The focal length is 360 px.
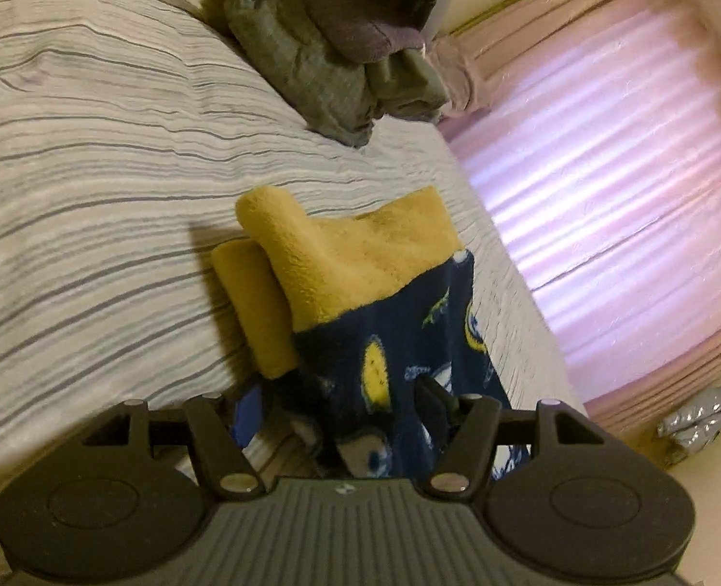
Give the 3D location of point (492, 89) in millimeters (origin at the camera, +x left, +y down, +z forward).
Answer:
(-566, -864, 1279)

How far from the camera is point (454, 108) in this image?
126.6 centimetres

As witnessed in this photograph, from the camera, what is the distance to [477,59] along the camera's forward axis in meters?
1.174

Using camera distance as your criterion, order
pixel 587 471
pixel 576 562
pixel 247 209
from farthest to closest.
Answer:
pixel 247 209
pixel 587 471
pixel 576 562

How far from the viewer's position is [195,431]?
76 millimetres

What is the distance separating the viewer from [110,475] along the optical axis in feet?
0.171

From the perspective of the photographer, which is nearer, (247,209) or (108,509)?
(108,509)

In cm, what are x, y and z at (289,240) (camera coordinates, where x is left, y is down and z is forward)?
(2.7, -2.0, 13.4)

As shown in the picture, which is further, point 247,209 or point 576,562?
point 247,209

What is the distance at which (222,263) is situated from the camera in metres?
0.146

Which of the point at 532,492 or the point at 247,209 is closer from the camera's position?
the point at 532,492

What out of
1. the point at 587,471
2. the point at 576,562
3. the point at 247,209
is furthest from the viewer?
the point at 247,209

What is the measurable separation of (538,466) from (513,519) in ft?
0.055

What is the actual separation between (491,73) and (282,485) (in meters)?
1.628

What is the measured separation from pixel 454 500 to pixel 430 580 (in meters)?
0.020

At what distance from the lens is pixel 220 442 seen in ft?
0.241

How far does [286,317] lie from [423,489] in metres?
0.096

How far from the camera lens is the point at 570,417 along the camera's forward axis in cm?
8.0

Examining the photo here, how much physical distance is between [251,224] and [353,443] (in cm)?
9.5

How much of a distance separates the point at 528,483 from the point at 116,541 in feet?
0.246

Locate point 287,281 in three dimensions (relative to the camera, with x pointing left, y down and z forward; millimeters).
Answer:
(27, -4, 134)

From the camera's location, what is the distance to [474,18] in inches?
41.01

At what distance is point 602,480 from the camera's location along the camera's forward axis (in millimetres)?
53
